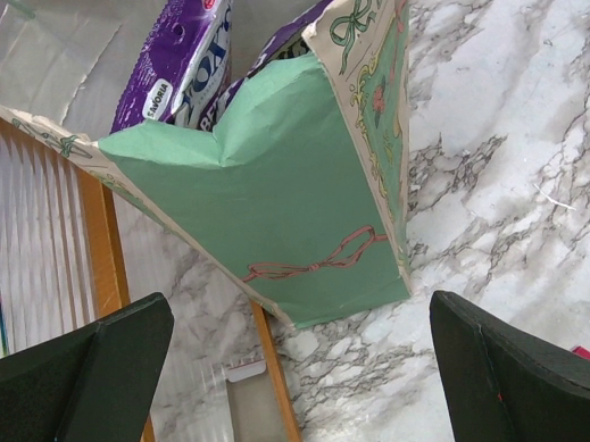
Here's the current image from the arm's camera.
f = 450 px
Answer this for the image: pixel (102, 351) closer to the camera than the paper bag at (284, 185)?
yes
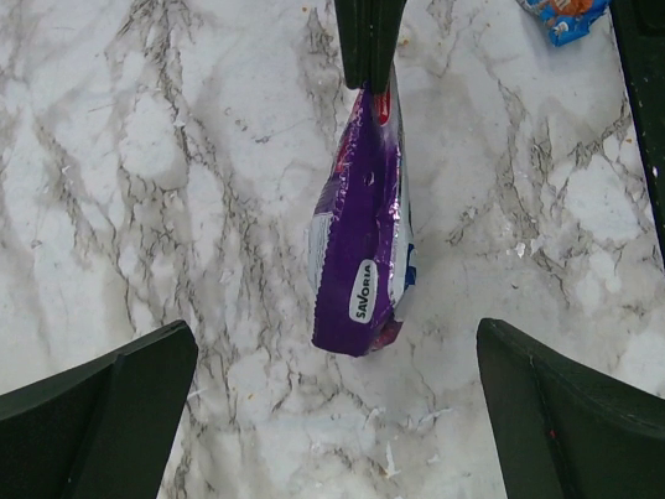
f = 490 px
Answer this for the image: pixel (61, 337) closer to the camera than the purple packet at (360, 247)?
no
